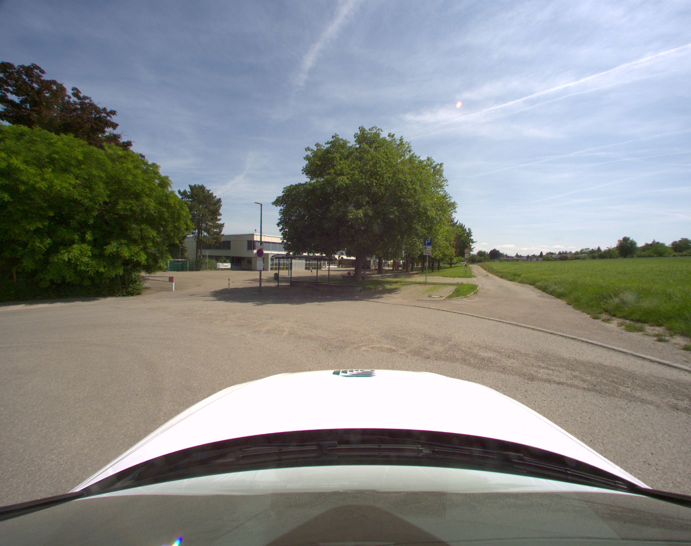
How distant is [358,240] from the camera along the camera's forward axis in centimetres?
1588

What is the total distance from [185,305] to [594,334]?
15304 mm

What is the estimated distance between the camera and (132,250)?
49.5ft

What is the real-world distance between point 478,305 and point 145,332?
11216 mm

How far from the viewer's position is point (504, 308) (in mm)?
9475

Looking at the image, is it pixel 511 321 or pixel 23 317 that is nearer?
pixel 511 321

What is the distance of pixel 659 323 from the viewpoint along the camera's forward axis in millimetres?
6111

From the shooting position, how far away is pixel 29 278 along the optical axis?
576 inches

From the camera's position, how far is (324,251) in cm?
1611

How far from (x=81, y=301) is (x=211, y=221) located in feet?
123

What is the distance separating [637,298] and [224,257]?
68.2 meters

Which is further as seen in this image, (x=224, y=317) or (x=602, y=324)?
(x=224, y=317)

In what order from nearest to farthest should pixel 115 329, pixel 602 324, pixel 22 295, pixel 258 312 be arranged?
pixel 602 324 < pixel 115 329 < pixel 258 312 < pixel 22 295

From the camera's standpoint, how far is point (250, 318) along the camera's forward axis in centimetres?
871

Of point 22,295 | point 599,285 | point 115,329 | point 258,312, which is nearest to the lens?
point 115,329

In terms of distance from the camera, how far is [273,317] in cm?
890

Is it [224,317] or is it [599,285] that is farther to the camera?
[599,285]

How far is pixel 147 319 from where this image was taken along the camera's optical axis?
9.04 m

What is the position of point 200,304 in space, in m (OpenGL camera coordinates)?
(-7.52, -1.62, -13.00)

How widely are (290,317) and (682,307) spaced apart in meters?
10.2

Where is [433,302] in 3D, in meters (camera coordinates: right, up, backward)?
(3.85, -1.41, -11.96)

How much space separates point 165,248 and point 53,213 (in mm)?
7565

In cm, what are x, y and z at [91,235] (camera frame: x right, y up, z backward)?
(-1439, 195, -1438)
